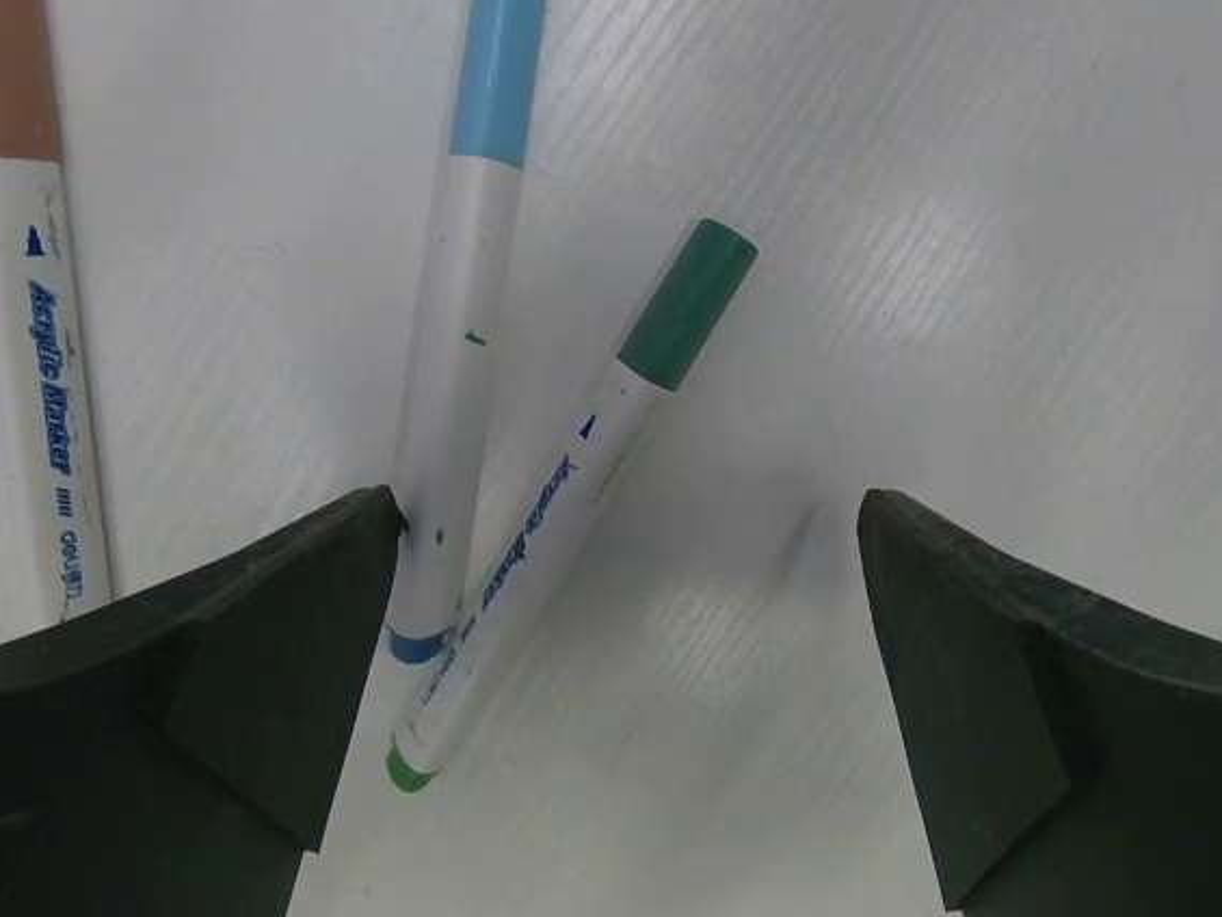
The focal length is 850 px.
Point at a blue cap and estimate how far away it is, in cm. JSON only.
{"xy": [489, 111], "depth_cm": 14.3}
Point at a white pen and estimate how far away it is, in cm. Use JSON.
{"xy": [442, 446], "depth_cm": 15.7}
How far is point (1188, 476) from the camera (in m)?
0.175
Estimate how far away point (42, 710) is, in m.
0.064
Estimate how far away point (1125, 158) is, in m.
0.161
